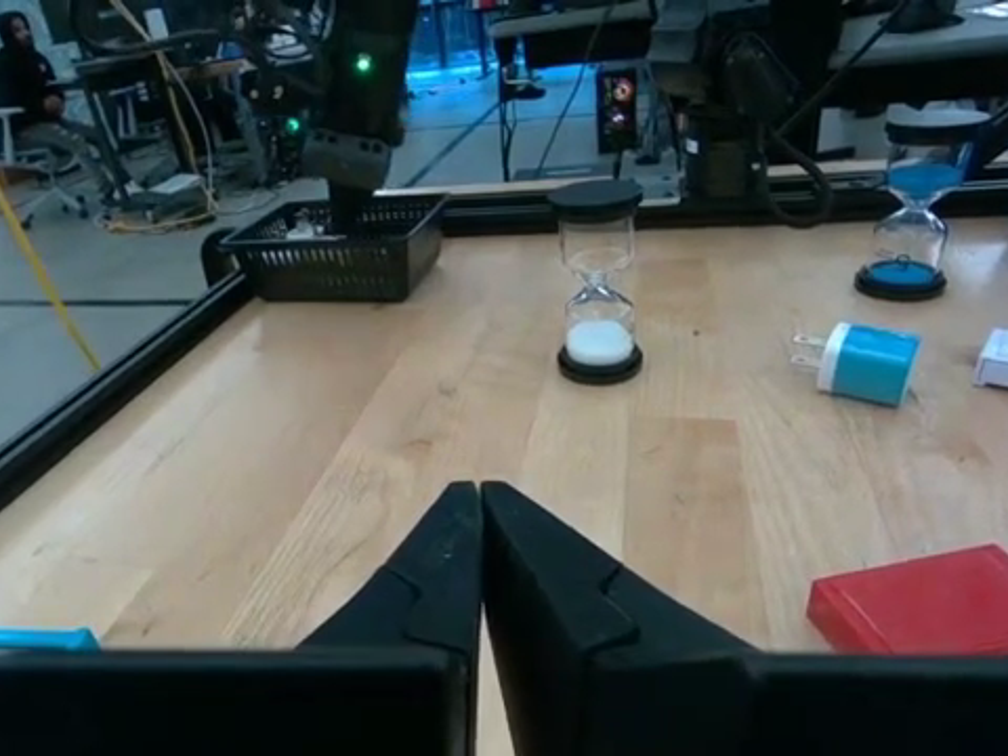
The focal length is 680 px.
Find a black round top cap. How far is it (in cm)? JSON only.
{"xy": [601, 200], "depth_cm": 32.7}
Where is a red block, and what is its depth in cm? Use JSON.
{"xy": [956, 601], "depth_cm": 20.2}
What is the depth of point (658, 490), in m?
0.287
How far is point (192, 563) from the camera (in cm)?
28.9
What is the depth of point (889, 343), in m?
0.306
